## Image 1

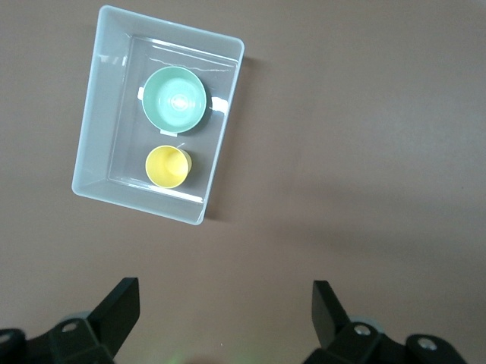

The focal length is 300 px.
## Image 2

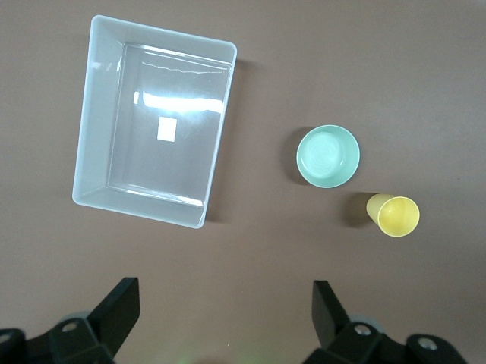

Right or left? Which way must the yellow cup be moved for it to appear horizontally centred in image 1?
right

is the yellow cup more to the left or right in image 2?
right

